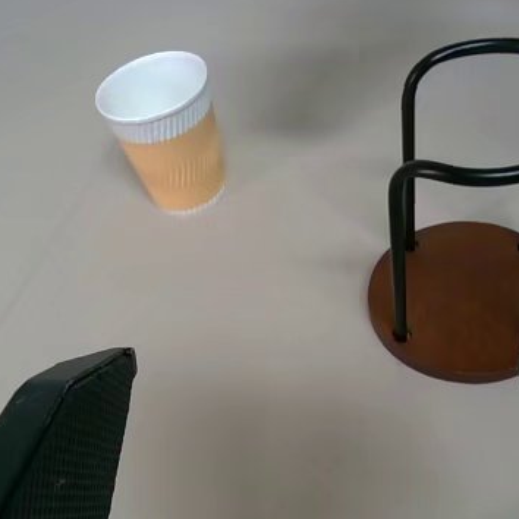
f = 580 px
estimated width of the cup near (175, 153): 6.0 centimetres
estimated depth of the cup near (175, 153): 35.9 centimetres
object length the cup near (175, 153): 10.3 centimetres
